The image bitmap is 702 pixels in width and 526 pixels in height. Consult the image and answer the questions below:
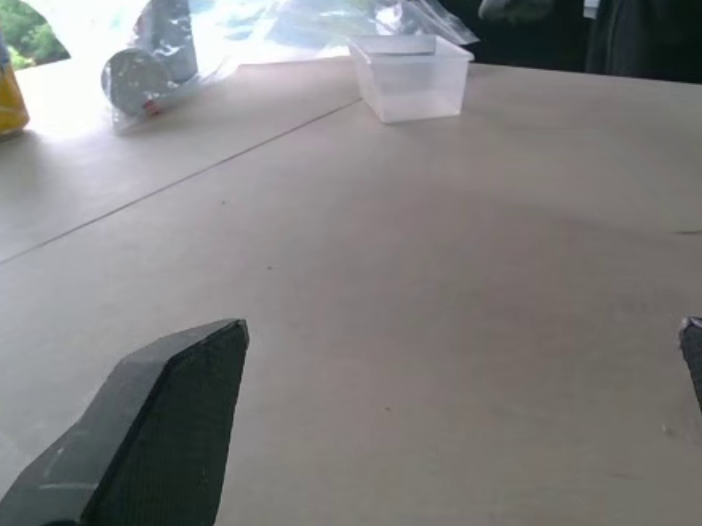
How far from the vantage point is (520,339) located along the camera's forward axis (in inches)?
8.97

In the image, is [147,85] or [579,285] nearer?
[579,285]

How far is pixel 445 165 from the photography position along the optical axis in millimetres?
395

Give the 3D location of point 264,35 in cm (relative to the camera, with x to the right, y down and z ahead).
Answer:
(-8.0, -21.4, 61.0)

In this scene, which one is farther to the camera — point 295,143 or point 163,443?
point 295,143

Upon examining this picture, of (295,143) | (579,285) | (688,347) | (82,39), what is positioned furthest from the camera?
(82,39)

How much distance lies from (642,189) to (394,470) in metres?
0.25

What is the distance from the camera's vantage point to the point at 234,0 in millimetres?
617

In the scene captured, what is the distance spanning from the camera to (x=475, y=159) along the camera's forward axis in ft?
1.32

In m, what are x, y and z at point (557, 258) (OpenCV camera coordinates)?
(0.094, -0.002, 0.281)

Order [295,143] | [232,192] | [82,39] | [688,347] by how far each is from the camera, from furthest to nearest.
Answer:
[82,39], [295,143], [232,192], [688,347]

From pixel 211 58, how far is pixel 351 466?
0.50m

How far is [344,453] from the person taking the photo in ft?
0.60

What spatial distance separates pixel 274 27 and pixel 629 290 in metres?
0.47

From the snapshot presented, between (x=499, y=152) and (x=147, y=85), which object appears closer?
(x=499, y=152)

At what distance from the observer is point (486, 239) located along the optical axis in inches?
11.86

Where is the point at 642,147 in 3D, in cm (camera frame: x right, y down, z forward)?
(19.1, -7.6, 40.1)

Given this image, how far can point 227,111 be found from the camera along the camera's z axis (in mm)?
531

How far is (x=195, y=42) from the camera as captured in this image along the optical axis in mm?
591

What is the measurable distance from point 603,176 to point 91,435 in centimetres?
35.0

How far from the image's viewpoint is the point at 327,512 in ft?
0.54

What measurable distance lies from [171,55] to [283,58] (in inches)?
4.93

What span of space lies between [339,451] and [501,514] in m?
0.05
